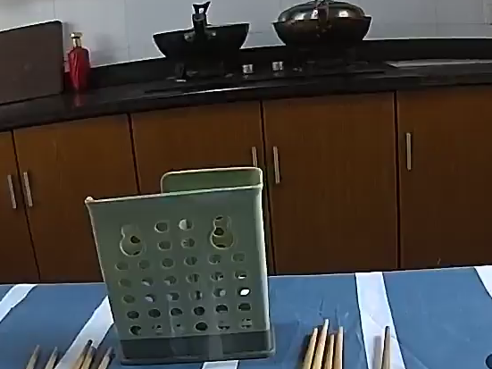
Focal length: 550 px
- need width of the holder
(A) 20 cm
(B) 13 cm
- (B)
